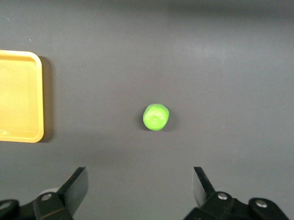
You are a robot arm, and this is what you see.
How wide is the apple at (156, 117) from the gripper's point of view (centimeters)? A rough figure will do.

7 cm.

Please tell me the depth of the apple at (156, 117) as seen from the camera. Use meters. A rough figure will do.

0.46 m.

